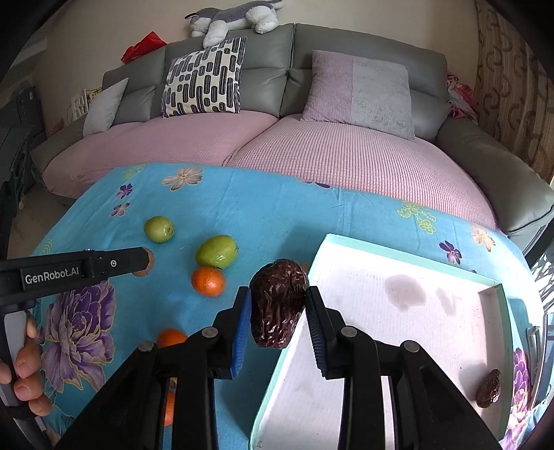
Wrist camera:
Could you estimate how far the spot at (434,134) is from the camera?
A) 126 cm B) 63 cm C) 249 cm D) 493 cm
B

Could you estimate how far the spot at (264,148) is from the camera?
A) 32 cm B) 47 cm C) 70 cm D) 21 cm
B

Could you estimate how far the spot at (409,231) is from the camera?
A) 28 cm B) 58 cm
A

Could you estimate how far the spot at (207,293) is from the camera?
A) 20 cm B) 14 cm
A

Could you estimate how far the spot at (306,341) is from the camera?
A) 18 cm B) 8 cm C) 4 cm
A

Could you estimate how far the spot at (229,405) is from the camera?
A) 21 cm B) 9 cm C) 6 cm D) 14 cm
D

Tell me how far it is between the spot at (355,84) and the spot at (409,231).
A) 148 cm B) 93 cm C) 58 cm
C

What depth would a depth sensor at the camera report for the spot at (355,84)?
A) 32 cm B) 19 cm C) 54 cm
C

